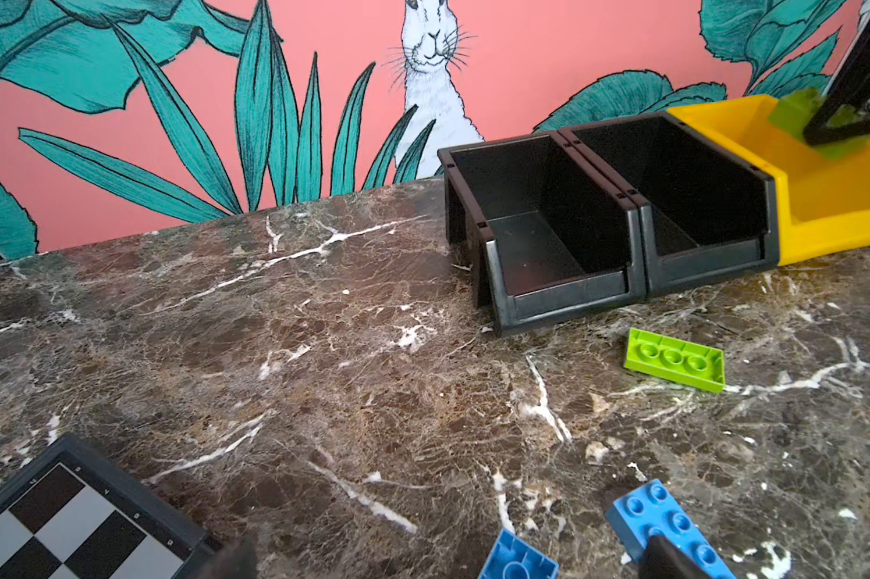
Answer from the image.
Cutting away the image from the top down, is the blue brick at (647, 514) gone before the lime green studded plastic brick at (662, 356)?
No

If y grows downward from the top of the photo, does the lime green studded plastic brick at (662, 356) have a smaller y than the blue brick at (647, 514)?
Yes

